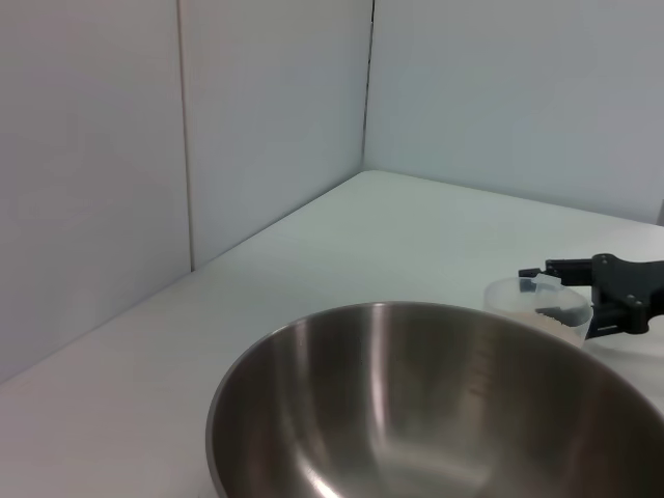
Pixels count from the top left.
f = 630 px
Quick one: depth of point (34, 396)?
The range from the camera to point (34, 396) is 17.4 in.
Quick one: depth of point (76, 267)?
The range from the camera to point (76, 267) is 19.0 in.
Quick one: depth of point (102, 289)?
The range from the camera to point (102, 289) is 20.2 in.
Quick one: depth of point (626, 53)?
The range from the camera to point (626, 53) is 28.6 in.
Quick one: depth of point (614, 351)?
The range from the camera to point (614, 351) is 20.4 in.
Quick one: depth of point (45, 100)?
The range from the camera to point (45, 100) is 16.6 in.
